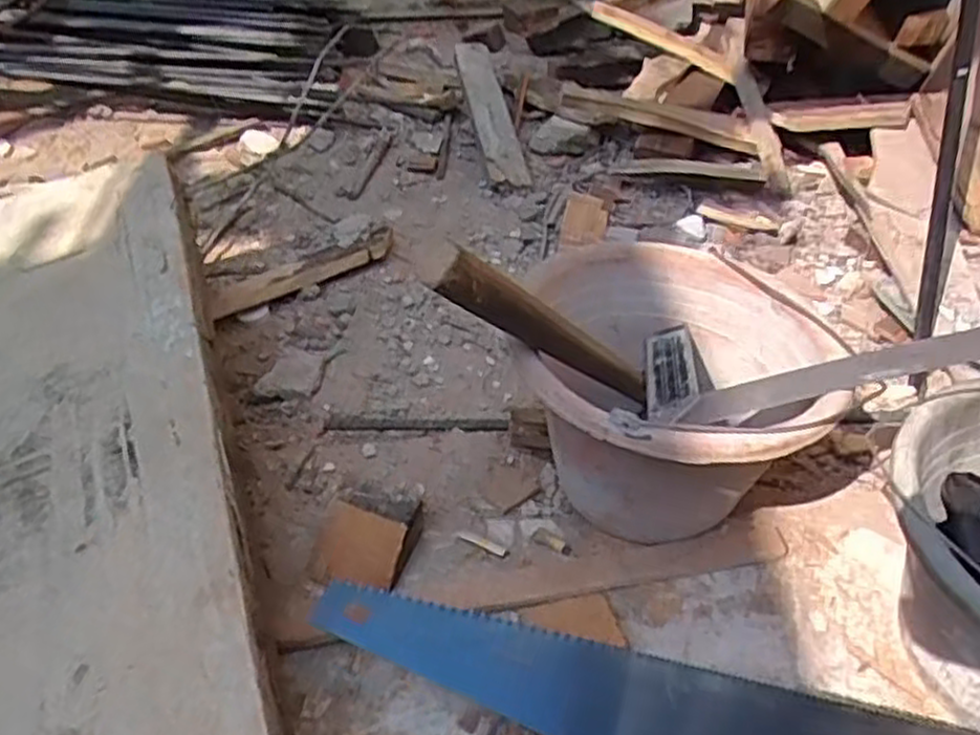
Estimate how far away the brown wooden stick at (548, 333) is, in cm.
56.5
